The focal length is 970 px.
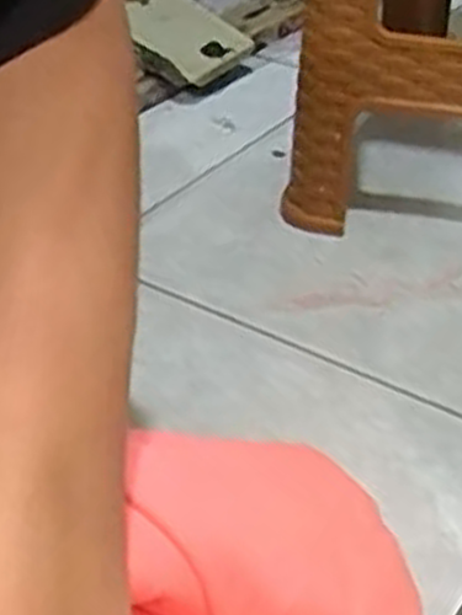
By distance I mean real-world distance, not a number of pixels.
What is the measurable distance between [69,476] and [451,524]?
34.0cm

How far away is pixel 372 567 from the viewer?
406mm

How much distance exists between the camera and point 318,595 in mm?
365

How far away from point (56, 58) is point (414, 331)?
0.418m

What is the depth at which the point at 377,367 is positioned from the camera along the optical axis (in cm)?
65.6

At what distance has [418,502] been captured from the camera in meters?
0.573

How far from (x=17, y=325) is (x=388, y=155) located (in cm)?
65.6

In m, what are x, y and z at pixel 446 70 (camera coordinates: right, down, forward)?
(0.155, -0.171, 0.677)

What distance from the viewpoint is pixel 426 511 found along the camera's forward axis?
56.7 centimetres

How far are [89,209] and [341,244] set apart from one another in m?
0.474

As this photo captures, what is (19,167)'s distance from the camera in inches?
12.32

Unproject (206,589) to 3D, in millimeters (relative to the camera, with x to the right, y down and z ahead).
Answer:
(-7, 91, 334)

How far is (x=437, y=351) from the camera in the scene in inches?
26.31

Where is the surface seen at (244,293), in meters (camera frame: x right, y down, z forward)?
(0.011, -0.011, 0.725)

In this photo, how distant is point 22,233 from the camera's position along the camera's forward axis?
0.992 feet

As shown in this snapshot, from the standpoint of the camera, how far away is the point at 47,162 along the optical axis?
31.6 cm

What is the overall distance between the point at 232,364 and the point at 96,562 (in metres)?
0.398

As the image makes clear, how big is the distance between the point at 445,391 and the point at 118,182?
36.5 cm
